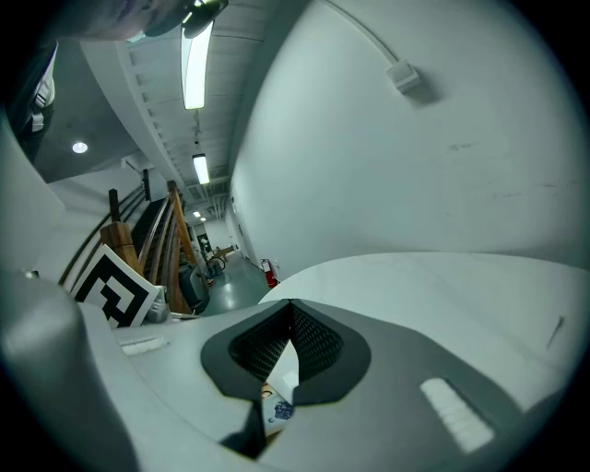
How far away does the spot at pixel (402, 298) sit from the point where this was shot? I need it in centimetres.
25.6 centimetres from the camera.
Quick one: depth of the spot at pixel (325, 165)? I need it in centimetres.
I'd say 64.9 centimetres.
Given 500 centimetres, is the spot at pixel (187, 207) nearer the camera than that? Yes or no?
yes
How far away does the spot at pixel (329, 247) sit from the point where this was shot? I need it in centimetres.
It's roughly 83.2 centimetres from the lens.
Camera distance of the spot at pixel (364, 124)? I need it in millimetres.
Maybe 411 millimetres.
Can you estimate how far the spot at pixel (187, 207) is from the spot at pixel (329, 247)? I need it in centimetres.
Looks like 416.5 centimetres.
